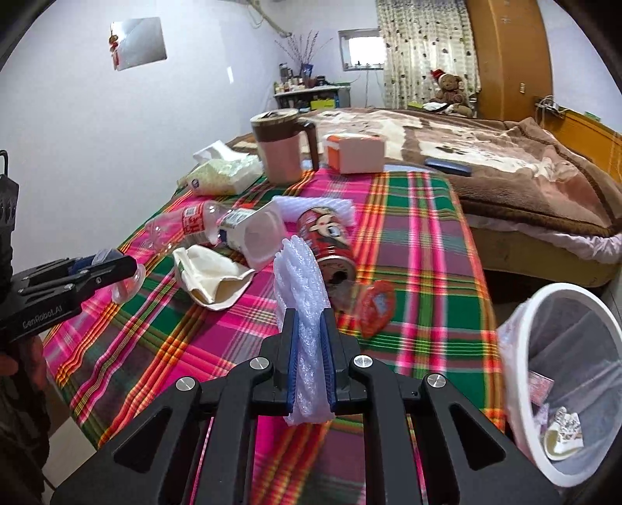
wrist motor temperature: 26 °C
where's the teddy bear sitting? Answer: It's at the far end of the bed, in front of the curtain.
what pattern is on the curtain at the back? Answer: It has small dark and yellowish spots scattered over a pale background.
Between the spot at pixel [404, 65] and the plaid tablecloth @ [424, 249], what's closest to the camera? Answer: the plaid tablecloth @ [424, 249]
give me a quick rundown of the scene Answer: A black gripper is holding a bundle of translucent plastic wrap over a table with a plaid cloth, which is littered with bottles, a can, a crumpled paper cup and a few other items. A white bin with a liner stands on the right. Behind the table there's a bed with a brown blanket, a curtain and some wooden furniture.
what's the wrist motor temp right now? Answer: 26 °C
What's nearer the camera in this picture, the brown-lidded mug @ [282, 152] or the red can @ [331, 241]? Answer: the red can
